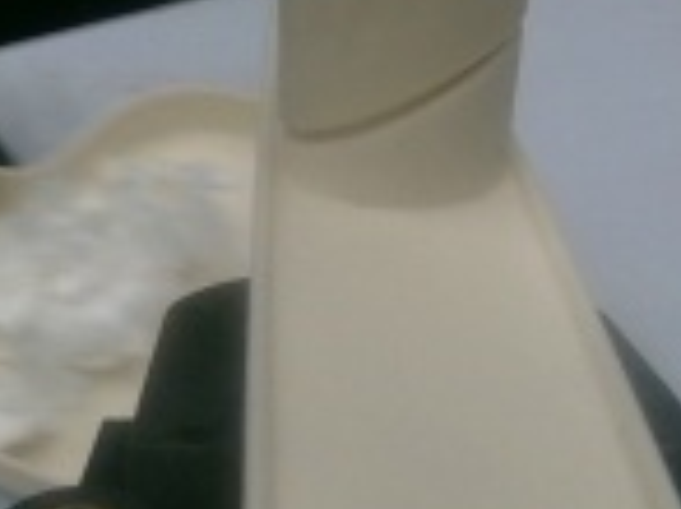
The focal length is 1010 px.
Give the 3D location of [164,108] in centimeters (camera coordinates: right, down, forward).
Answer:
(-6.6, -5.4, 37.7)

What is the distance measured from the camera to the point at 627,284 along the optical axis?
297mm

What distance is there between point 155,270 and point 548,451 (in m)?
0.229

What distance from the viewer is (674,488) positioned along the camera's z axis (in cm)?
7.5

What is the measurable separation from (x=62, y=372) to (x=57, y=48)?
266 mm

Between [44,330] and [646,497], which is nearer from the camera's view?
[646,497]

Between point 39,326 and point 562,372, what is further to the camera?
point 39,326

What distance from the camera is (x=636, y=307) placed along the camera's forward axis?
0.945ft

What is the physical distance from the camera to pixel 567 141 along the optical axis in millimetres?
372

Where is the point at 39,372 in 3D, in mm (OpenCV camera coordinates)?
(-84, 33, 274)

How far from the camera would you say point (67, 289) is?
0.288 m

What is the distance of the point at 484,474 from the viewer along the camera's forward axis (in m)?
0.076

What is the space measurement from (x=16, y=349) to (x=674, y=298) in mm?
186

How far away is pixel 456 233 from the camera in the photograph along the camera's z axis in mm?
103

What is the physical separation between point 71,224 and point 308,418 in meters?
0.243

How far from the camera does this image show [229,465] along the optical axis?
0.258 feet

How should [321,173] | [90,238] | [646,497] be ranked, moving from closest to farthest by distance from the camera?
[646,497], [321,173], [90,238]

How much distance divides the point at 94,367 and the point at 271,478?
0.692 feet

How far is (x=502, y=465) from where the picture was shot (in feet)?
0.251

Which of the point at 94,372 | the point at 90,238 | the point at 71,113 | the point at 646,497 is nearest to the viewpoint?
the point at 646,497

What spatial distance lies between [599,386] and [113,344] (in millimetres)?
213

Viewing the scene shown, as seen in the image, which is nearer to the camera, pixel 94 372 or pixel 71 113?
pixel 94 372

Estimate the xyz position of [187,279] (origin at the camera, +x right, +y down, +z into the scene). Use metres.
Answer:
(-0.046, 0.008, 0.299)
